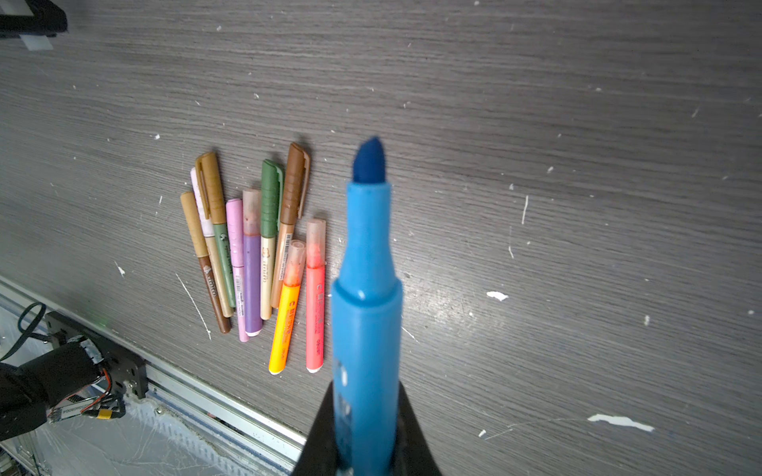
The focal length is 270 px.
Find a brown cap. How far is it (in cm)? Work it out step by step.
Pixel: (297, 166)
Opposite edges: (289, 224), (301, 147)
Span in pixels = √((301 - 289)² + (224 - 147)²) = 78 px
Actual span ≈ 5.7 cm
Depth = focal length · actual span / span in pixels = 270 · 5.7 / 78 = 19.7 cm
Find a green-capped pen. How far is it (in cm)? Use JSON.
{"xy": [271, 169], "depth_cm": 20.8}
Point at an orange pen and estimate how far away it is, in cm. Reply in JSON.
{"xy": [297, 250], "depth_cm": 21.8}
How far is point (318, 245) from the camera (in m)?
0.213
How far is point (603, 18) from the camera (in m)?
0.132
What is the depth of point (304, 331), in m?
0.255
